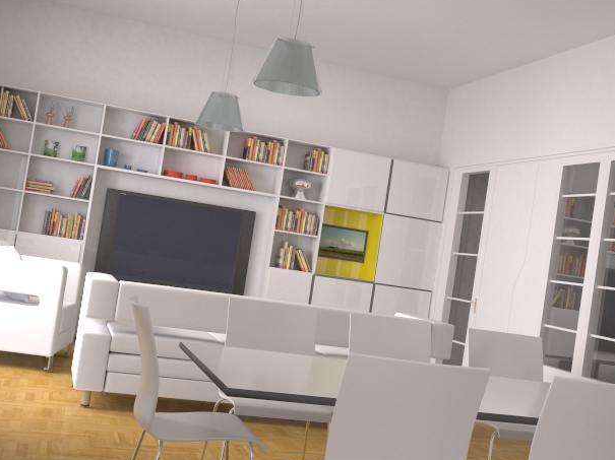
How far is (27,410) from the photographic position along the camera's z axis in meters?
5.65

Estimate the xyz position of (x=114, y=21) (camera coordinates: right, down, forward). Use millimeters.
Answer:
(-2119, -2292, 10049)

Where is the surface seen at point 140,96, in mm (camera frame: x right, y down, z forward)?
(-1847, -1480, 10133)

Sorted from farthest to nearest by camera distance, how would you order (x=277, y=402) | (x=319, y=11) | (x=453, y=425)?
(x=319, y=11)
(x=277, y=402)
(x=453, y=425)

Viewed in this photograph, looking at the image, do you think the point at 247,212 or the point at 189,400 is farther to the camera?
the point at 247,212

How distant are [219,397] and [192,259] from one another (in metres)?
4.12

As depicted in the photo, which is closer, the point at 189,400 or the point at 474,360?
the point at 474,360

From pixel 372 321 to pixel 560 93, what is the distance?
4.53 meters

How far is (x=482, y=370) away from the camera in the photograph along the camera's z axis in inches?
109

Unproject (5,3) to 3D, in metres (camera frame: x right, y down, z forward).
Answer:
(-3.20, -2.40, 9.75)

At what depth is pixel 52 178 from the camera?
9.81 meters

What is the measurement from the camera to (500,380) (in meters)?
4.44

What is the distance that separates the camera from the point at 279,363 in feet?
12.7

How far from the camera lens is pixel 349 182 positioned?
34.0 feet

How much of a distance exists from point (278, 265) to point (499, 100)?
309 centimetres

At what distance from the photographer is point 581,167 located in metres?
8.02

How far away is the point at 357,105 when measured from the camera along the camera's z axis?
10.8m

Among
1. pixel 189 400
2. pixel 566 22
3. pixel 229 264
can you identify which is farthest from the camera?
pixel 229 264

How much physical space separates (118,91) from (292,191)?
2.23 metres

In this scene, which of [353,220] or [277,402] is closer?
[277,402]

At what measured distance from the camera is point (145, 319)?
3.33 meters

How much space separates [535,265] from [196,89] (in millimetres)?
4327

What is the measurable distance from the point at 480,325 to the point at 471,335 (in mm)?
4474
